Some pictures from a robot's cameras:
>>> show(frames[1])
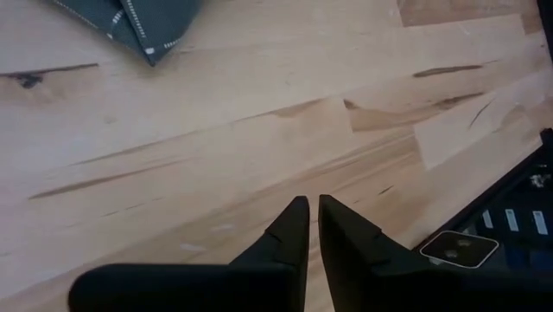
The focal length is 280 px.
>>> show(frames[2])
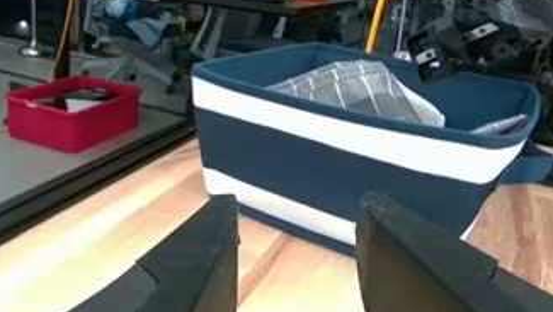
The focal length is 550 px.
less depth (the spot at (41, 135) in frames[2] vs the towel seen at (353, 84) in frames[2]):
The towel seen at (353, 84) in frames[2].
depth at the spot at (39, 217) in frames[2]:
47 cm.
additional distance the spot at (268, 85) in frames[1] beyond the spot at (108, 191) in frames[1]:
5 cm.
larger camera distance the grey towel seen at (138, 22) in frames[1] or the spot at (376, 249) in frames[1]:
The grey towel seen at (138, 22) in frames[1].
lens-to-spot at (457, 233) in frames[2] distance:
42 cm.
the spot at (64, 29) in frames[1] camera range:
13 cm.
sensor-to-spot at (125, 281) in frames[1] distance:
4 cm.
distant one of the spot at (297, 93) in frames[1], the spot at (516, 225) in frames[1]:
The spot at (516, 225) in frames[1].
